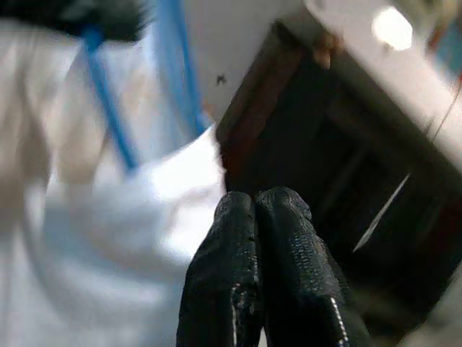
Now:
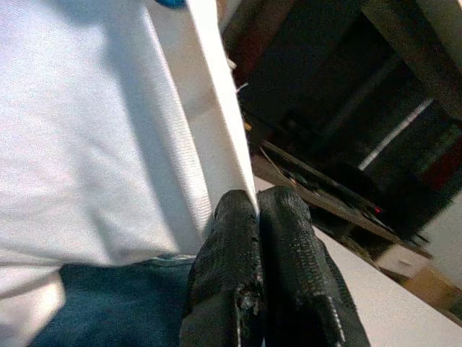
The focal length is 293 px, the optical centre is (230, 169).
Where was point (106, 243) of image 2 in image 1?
out of view
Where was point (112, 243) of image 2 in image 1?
out of view
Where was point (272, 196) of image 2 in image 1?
on the gripper
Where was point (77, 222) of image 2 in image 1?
out of view
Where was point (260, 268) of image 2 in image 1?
on the gripper
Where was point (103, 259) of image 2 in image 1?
out of view
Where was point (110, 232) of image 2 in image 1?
out of view
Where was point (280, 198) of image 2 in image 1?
on the gripper
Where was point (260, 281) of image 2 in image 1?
on the gripper
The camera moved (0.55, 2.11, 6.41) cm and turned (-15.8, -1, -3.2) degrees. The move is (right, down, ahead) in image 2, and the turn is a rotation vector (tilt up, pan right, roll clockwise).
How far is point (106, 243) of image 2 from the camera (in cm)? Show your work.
Match in image 1: out of view, so can't triangulate
Estimated depth ≈ 10.3 cm
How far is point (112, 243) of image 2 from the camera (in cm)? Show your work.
Match in image 1: out of view, so can't triangulate
Estimated depth ≈ 10.3 cm
